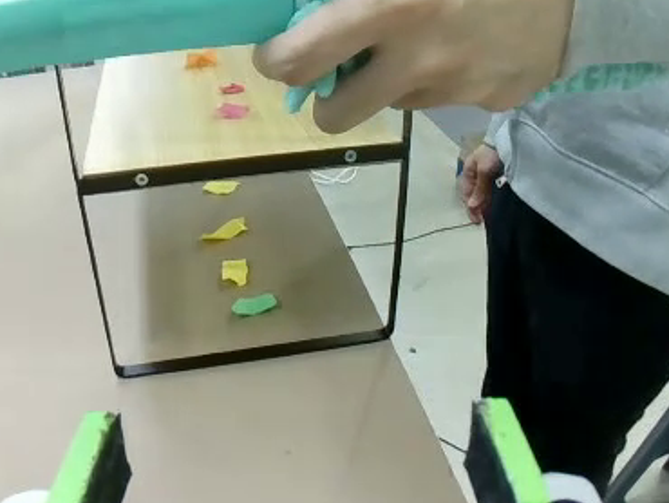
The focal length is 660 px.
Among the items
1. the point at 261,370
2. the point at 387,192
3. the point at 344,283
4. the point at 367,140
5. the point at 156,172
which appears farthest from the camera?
the point at 387,192

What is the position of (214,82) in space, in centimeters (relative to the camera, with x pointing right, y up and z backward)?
(-9.5, 13.6, -50.7)

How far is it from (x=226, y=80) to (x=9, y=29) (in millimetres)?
322

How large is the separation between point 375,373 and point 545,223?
1.031ft

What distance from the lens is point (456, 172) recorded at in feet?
8.651

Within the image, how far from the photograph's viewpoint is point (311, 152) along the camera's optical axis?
1.293ft

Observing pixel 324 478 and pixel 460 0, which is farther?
pixel 324 478

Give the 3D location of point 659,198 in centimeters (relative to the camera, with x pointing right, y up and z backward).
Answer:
(28.9, 4.4, -53.0)

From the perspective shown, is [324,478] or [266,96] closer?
[324,478]

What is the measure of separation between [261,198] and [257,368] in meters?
0.253

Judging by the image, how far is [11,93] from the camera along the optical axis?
97.2cm

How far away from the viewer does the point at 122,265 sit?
1.870 ft

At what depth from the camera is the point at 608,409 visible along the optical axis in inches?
27.21

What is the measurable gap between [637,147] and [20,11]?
50.3 centimetres

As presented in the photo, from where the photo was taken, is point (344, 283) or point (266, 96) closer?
point (266, 96)

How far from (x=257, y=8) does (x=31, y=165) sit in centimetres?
63.8

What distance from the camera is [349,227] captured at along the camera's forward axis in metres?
2.254

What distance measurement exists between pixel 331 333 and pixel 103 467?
38.2 cm

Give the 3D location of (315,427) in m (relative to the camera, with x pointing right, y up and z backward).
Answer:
(-0.011, -0.116, -0.420)

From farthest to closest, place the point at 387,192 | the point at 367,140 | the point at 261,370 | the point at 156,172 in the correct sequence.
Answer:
the point at 387,192 → the point at 261,370 → the point at 367,140 → the point at 156,172

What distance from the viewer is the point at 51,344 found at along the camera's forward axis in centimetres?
47.5

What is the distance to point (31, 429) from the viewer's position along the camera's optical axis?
40.2cm

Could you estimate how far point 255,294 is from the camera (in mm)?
539
